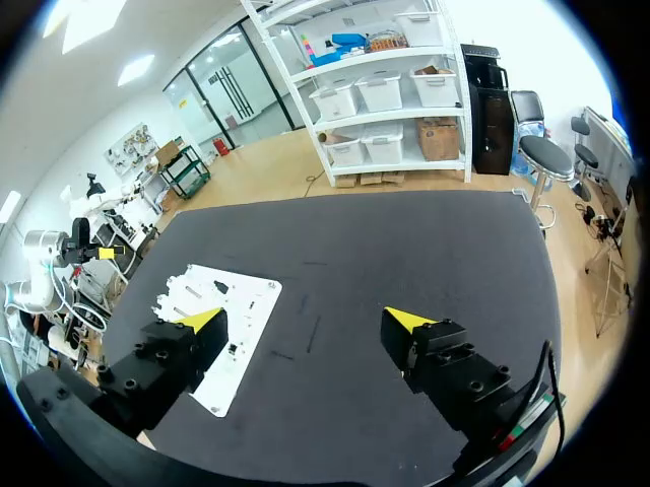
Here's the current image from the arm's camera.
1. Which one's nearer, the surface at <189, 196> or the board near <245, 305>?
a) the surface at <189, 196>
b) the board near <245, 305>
b
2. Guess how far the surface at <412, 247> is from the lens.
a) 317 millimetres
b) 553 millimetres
a
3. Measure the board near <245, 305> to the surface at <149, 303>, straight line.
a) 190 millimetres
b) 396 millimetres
b
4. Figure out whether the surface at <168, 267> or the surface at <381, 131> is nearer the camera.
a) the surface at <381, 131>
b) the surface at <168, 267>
b
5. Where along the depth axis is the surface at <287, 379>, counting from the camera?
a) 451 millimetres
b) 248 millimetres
b
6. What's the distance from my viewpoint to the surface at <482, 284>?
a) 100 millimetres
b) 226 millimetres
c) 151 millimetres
b
